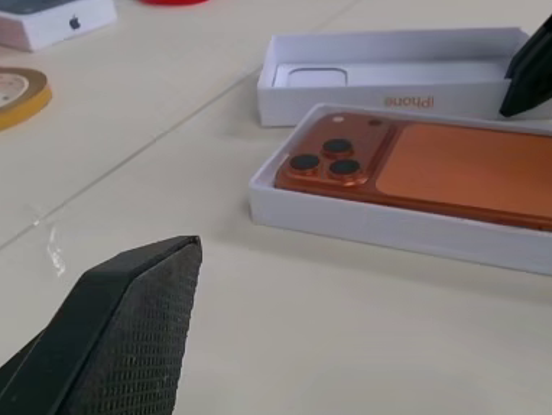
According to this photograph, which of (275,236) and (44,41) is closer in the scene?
(275,236)

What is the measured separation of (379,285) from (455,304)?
0.101 feet

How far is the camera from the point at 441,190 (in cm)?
23.5

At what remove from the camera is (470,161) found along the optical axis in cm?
25.1

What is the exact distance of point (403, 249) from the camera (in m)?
0.24

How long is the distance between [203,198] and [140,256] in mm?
202

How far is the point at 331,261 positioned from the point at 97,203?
5.00 inches

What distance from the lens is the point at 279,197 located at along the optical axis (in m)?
0.25

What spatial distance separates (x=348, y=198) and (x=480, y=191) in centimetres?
5.6

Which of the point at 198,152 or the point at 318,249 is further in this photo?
the point at 198,152

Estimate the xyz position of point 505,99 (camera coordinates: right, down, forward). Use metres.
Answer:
(0.135, -0.064, 0.320)

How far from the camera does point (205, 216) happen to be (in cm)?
27.4

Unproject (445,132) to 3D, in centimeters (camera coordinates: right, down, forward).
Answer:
(8.5, -3.8, 27.7)

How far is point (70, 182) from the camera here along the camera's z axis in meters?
0.31

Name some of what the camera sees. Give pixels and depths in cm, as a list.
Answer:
- white box [457,236]: 22.4 cm

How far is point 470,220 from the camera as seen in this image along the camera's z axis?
0.22 meters

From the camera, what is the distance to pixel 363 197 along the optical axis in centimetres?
24.0

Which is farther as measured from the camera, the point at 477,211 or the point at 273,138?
the point at 273,138
